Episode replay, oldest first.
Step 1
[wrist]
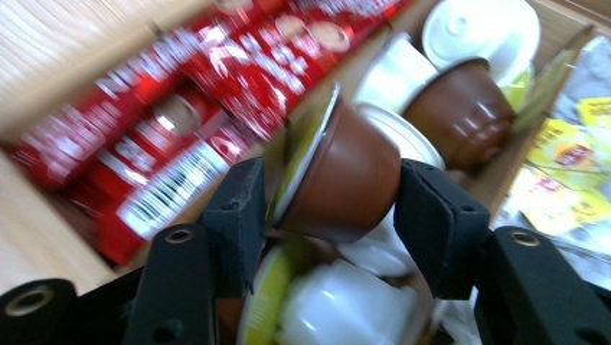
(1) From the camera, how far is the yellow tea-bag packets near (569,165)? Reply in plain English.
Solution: Looks like 12.7 centimetres.
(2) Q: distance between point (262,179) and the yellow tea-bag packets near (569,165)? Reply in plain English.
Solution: The distance is about 12.6 centimetres.
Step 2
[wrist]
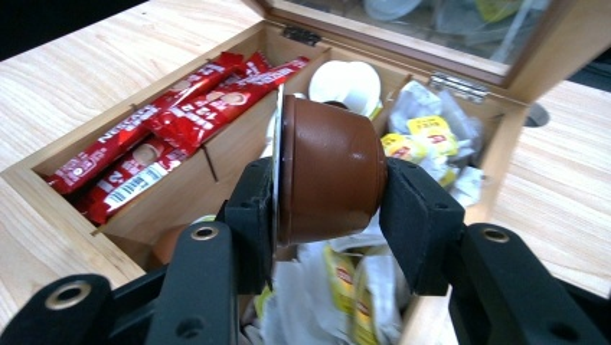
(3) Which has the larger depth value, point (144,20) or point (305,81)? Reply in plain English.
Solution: That would be point (144,20).
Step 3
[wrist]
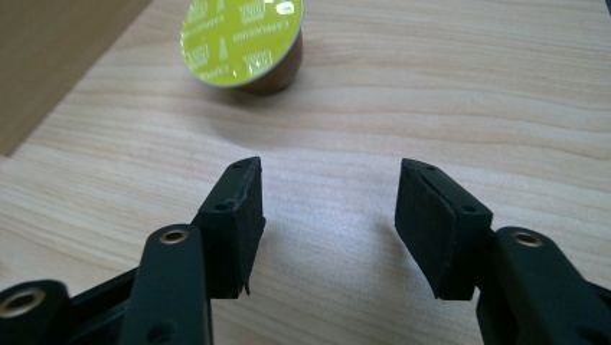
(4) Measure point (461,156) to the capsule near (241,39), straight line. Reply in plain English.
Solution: Straight line: 9.9 centimetres.
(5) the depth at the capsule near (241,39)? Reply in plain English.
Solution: Approximately 11.9 centimetres.
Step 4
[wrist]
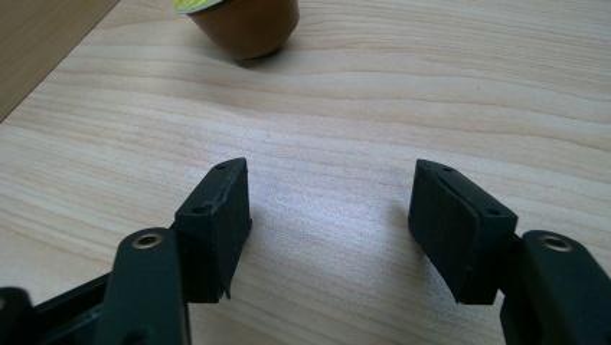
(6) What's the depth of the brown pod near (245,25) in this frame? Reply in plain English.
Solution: It's roughly 12.2 centimetres from the lens.
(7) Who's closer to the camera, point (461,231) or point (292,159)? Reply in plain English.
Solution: Point (461,231) is nearer.
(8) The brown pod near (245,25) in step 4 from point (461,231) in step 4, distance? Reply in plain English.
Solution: Approximately 10.6 centimetres.
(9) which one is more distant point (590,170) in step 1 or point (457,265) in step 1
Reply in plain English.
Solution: Point (590,170) in step 1 sits farther back.
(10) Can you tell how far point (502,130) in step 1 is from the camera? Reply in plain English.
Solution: It's 12.7 centimetres away.
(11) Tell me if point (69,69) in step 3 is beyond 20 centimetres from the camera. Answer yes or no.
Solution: No.
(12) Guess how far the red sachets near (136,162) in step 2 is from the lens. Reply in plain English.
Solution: It's 20.1 centimetres away.
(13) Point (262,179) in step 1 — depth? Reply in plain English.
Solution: Roughly 8.7 centimetres from the viewpoint.
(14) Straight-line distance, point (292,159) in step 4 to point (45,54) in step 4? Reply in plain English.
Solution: It comes to 12.1 centimetres.
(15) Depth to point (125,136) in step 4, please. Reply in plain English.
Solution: Roughly 12.5 centimetres.
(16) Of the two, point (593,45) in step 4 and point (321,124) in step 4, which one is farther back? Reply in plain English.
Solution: Farther: point (593,45) in step 4
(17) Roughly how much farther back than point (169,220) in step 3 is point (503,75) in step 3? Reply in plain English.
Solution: Depth difference is 3.3 centimetres.
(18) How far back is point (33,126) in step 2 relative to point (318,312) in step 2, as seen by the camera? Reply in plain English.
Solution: By about 18.8 centimetres.
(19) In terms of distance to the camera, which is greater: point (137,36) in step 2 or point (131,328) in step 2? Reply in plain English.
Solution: Point (137,36) in step 2, it's more distant.
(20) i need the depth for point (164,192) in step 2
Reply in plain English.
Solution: Approximately 17.2 centimetres.
